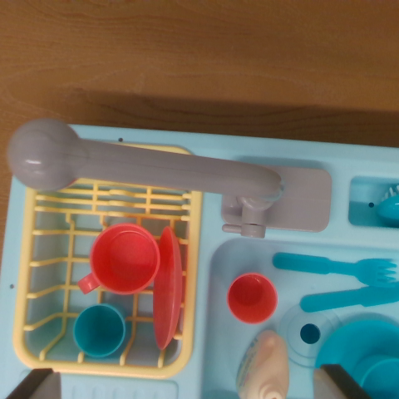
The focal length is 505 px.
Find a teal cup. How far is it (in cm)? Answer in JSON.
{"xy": [99, 330], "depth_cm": 44.3}
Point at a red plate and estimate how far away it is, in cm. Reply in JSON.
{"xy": [167, 287], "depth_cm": 40.6}
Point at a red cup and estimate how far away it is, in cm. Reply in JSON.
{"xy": [124, 258], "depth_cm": 45.8}
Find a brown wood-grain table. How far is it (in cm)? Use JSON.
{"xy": [170, 58], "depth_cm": 52.0}
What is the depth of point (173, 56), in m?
0.52
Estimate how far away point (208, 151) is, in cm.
41.0
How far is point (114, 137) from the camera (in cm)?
41.3
